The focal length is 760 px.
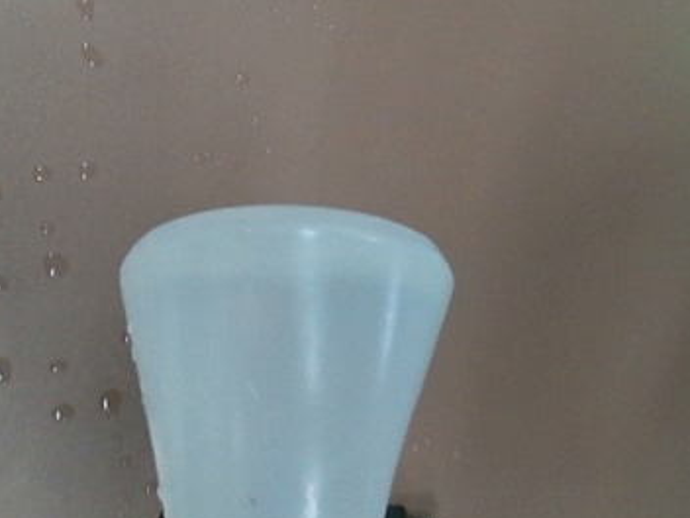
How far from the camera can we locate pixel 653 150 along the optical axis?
548 millimetres

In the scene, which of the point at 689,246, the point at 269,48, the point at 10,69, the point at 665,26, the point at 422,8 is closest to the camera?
the point at 10,69

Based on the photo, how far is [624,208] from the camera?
55.6cm

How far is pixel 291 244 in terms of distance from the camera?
0.451 ft

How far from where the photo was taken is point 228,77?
0.392m

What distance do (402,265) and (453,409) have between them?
425mm

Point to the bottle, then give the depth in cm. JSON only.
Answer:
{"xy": [285, 462], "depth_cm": 13.0}

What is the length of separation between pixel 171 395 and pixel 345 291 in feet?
0.122

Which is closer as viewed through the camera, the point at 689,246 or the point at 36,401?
the point at 36,401

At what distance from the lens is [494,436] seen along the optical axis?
0.579 meters

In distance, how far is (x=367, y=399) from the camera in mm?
136

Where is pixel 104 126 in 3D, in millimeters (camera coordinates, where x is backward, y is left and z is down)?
(-373, 119, -65)

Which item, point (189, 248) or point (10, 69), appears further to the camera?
point (10, 69)

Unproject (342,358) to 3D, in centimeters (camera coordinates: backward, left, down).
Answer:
(-13.5, 0.1, 1.8)

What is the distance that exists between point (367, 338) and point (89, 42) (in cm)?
27.8

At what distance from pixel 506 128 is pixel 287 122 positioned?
0.150 meters

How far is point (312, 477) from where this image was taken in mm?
131

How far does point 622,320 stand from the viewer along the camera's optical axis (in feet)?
1.965
